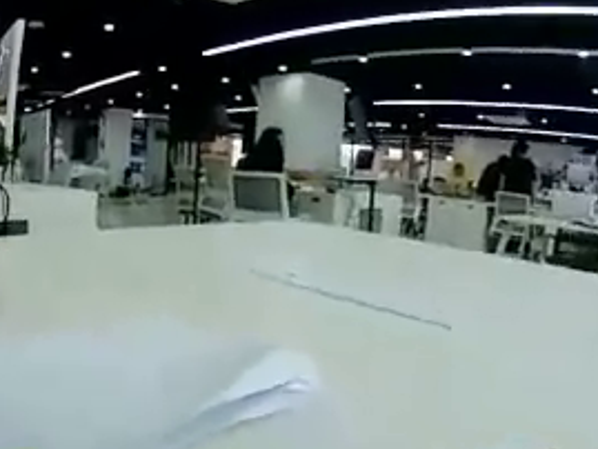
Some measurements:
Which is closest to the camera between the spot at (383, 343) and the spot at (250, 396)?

spot at (250, 396)

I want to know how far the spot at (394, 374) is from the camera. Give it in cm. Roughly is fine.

19

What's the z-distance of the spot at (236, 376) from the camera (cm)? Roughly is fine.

18

